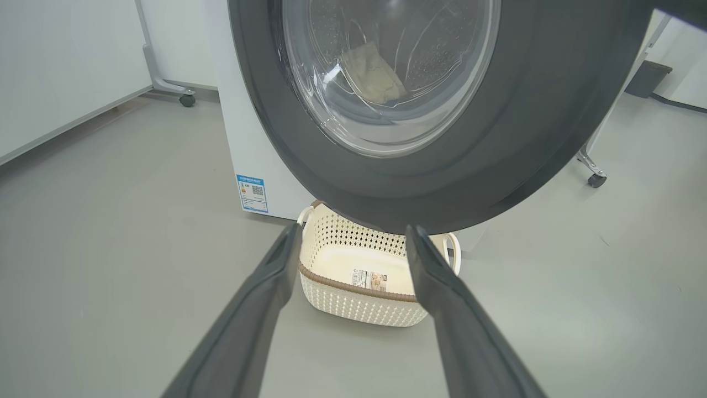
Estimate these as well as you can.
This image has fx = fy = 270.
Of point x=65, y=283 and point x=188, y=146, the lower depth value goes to point x=65, y=283.
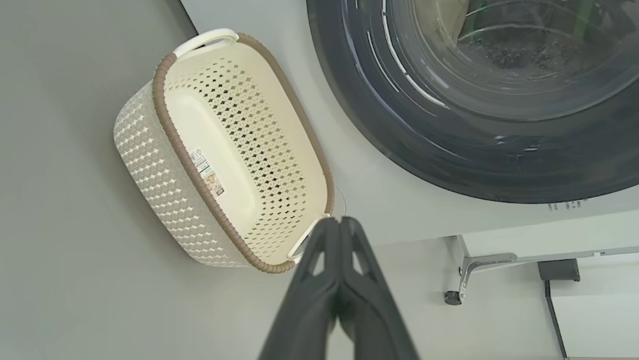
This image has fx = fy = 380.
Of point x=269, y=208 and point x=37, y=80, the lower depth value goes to point x=37, y=80.
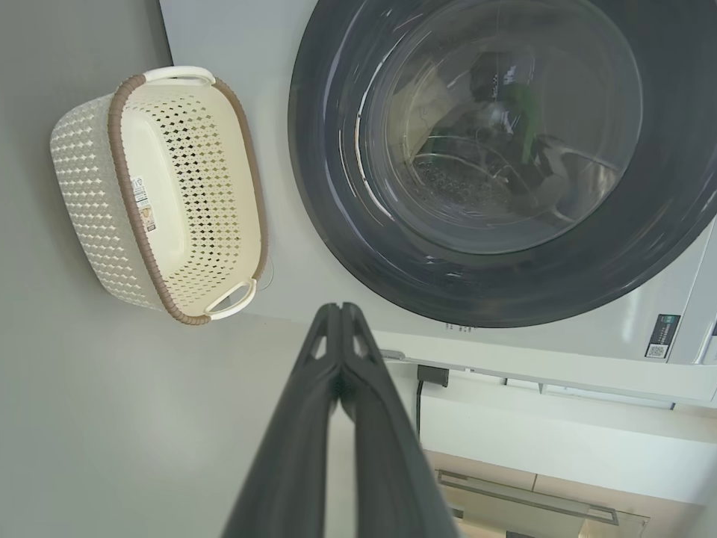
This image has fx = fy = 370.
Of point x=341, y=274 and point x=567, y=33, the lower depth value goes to point x=567, y=33.
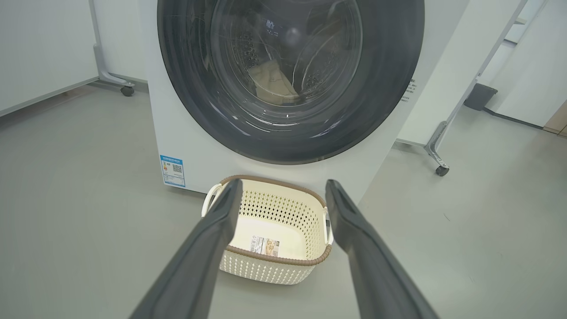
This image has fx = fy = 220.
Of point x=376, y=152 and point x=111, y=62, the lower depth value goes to point x=376, y=152.
